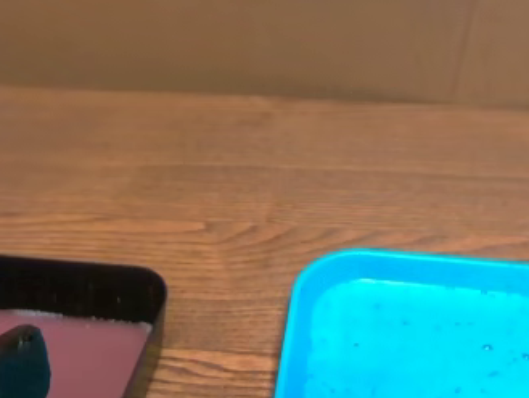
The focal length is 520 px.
Are my finger tips less than 6 in off from the wet turquoise tray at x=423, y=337?
A. Yes
B. No

B. No

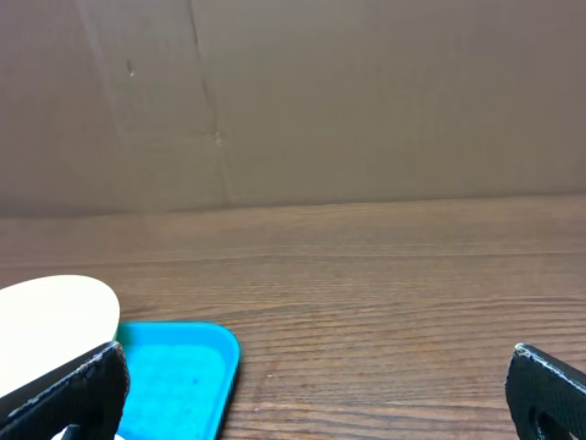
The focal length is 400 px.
Are my finger tips less than 8 in off from the white plate at x=10, y=336?
A. No
B. Yes

A. No

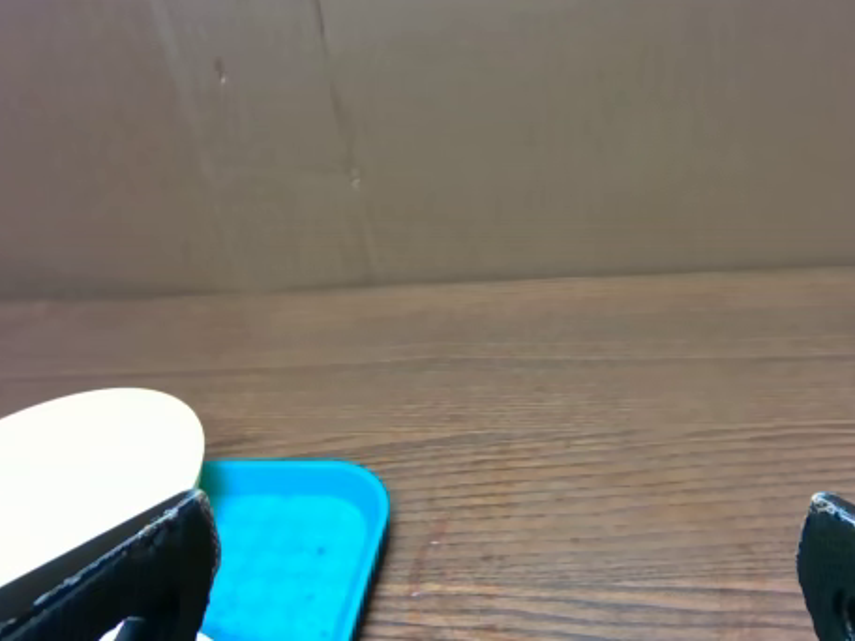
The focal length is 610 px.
Are my finger tips less than 9 in off from the white plate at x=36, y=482?
A. Yes
B. No

B. No

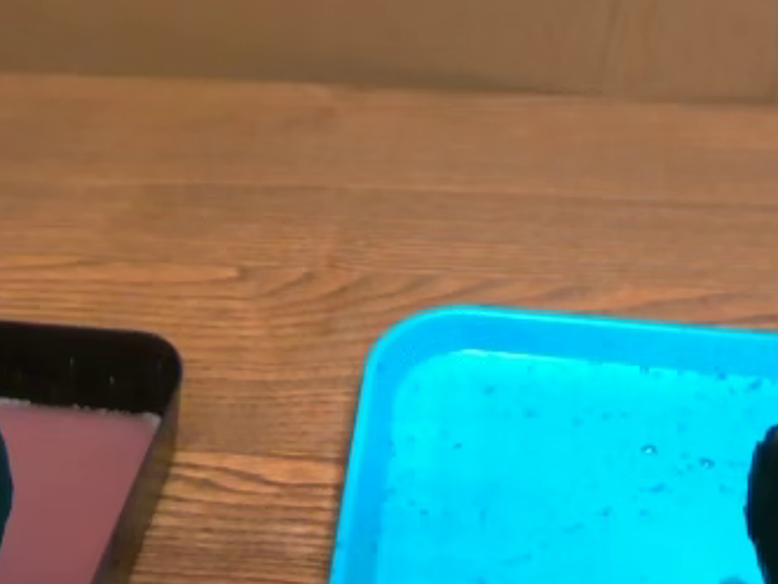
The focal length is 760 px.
Are my finger tips less than 19 in off from the wet turquoise tray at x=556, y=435?
A. No
B. Yes

B. Yes

